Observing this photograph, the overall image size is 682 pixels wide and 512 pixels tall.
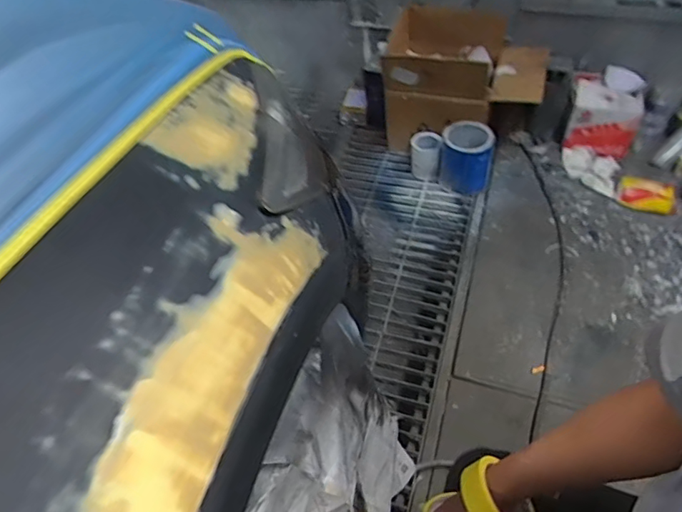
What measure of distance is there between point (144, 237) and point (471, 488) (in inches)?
17.46

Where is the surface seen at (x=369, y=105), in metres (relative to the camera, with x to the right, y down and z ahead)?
(0.103, -0.535, 1.815)

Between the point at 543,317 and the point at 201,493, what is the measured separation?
1172mm

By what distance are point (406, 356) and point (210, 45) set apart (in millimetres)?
920

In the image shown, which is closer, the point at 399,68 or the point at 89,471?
the point at 89,471

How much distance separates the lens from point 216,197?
0.580 meters

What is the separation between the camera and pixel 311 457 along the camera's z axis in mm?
617

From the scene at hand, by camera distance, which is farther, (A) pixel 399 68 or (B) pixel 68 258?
(A) pixel 399 68

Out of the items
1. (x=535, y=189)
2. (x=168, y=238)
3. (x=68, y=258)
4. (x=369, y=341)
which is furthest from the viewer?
(x=535, y=189)

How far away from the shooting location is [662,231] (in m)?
1.440

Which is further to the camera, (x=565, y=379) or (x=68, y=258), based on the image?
(x=565, y=379)

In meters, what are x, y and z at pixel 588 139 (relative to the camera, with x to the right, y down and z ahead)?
(0.725, -0.342, 1.493)

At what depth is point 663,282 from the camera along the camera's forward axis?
1.373 m

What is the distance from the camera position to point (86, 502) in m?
0.372

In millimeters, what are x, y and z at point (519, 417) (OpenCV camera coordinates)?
(442, 399, 1263)

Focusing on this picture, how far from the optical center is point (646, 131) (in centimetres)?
143.7

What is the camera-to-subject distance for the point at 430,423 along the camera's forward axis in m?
1.286

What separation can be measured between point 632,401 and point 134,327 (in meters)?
0.469

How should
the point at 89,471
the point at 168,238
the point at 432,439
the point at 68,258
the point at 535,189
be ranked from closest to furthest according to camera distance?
1. the point at 89,471
2. the point at 68,258
3. the point at 168,238
4. the point at 432,439
5. the point at 535,189

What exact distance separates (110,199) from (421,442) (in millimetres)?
1006

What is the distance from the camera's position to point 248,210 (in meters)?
0.590

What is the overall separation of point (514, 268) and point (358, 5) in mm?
958

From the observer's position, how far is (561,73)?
1408 millimetres
